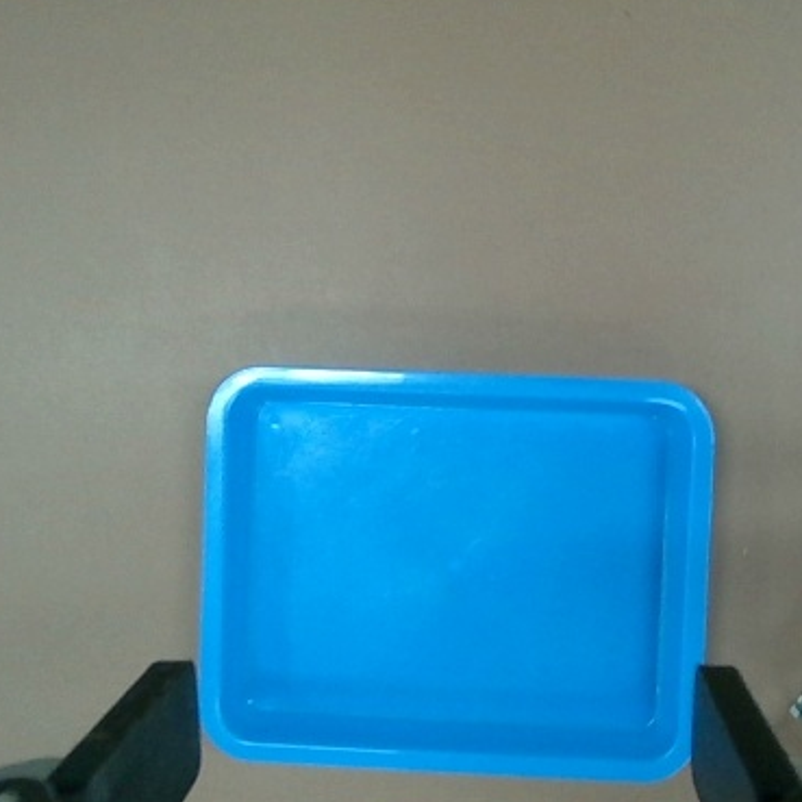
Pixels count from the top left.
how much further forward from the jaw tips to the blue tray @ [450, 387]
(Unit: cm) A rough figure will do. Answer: 39
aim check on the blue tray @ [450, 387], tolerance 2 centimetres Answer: No.
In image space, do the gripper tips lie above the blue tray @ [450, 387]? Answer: No.
